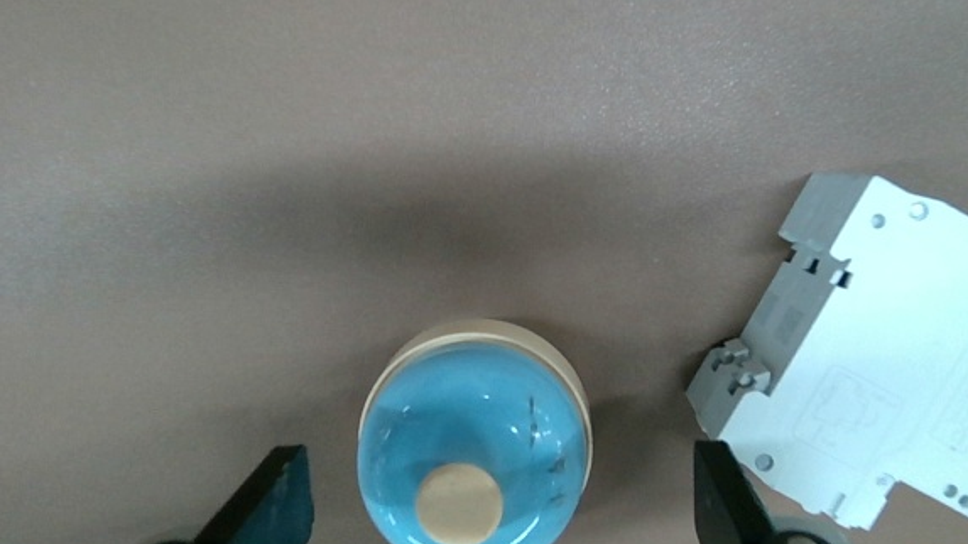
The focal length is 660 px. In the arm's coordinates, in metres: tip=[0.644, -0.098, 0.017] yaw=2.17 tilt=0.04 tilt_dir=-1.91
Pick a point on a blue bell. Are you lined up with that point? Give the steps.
Blue bell: pixel (477, 472)
Going straight down, the gripper lands at: (501, 455)
Error right in the picture ≈ -0.004 m
Error up in the picture ≈ 0.003 m
Picture right, in the arm's axes = (cos(yaw), sin(yaw)) = (cos(2.17), sin(2.17)) = (-0.564, 0.826)
Picture up, in the arm's axes = (-sin(yaw), cos(yaw)) = (-0.826, -0.564)
Move = error right · picture right + error up · picture up = -0.004 · (-0.564, 0.826) + 0.003 · (-0.826, -0.564) = (0.000, -0.005) m
New position = tip + move = (0.644, -0.098) + (0.000, -0.005) = (0.644, -0.103) m
Length of the move = √(0.000² + (-0.005)²) = 0.005 m
Lined up (within 0.02 m)? 0.005 < 0.02, so yes
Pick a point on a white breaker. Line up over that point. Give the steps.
White breaker: pixel (887, 350)
Going straight down, the gripper lands at: (501, 455)
Error right in the picture ≈ 0.090 m
Error up in the picture ≈ 0.028 m
Picture right, in the arm's axes = (cos(yaw), sin(yaw)) = (cos(2.17), sin(2.17)) = (-0.564, 0.826)
Picture up, in the arm's axes = (-sin(yaw), cos(yaw)) = (-0.826, -0.564)
Move = error right · picture right + error up · picture up = 0.090 · (-0.564, 0.826) + 0.028 · (-0.826, -0.564) = (-0.074, 0.059) m
New position = tip + move = (0.644, -0.098) + (-0.074, 0.059) = (0.570, -0.039) m
Length of the move = √((-0.074)² + 0.059²) = 0.095 m
Lined up before the move (within 0.02 m)? 0.095 ≥ 0.02, so no
